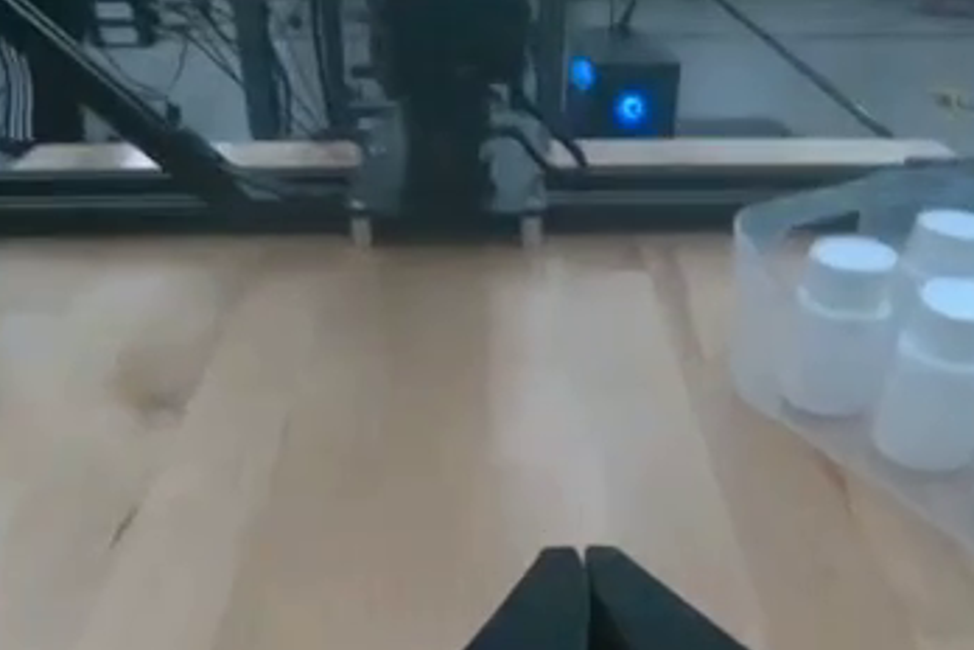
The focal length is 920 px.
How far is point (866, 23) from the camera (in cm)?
407.4
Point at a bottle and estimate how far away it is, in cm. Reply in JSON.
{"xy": [944, 374], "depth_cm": 35.2}
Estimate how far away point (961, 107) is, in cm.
339.4
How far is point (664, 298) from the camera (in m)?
0.521
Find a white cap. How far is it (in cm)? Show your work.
Pixel: (852, 261)
Edge pixels: (806, 262), (888, 283)
Size in pixels = √((888 − 806)² + (283 − 262)²) = 85 px
True size ≈ 3.3 cm
Distance = focal length × true size / size in pixels = 920 × 3.3 / 85 = 35.7 cm
